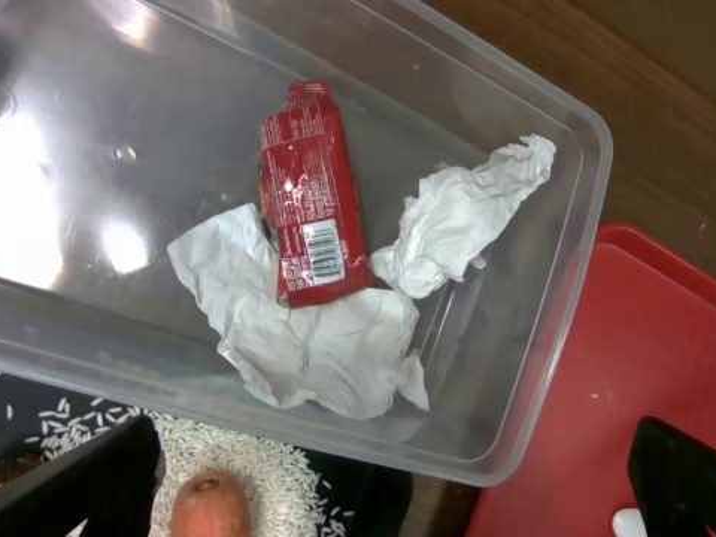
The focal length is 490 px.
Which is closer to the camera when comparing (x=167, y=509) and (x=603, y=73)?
(x=167, y=509)

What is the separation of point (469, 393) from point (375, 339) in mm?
63

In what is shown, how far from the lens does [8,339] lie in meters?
0.247

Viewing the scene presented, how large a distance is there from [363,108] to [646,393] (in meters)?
0.304

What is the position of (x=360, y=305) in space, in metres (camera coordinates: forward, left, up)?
(0.272, -0.002, -0.020)

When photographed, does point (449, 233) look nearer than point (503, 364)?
No

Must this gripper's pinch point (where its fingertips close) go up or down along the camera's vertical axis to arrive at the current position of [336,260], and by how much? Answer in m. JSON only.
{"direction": "up", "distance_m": 0.038}

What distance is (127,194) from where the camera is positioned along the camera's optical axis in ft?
0.860

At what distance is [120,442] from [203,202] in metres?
0.202

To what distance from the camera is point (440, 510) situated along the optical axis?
314 mm

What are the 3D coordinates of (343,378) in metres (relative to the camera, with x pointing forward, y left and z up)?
(0.256, 0.007, -0.058)

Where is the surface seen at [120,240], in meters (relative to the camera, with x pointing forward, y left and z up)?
(0.261, 0.122, 0.014)

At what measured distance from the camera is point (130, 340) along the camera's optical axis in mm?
261

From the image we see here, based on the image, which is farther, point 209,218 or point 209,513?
point 209,218

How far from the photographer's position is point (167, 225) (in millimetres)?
267

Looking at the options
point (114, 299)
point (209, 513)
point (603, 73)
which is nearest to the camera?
point (209, 513)

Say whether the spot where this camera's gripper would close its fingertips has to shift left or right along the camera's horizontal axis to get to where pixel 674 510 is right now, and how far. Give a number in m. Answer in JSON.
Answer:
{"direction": "right", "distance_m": 0.047}

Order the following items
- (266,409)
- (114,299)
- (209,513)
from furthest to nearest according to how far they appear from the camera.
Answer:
(114,299), (209,513), (266,409)

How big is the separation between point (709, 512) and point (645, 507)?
0.020 metres

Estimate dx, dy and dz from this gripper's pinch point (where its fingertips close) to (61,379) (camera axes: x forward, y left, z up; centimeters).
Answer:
(8.1, 10.9, -0.4)

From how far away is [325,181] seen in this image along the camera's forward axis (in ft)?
0.830

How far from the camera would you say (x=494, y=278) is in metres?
0.290

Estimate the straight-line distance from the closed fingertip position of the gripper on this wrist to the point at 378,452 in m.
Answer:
0.125

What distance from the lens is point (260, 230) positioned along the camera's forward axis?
0.253 meters

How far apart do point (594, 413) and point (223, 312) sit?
27.6cm

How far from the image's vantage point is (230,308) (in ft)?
0.816

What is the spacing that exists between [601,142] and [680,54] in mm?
244
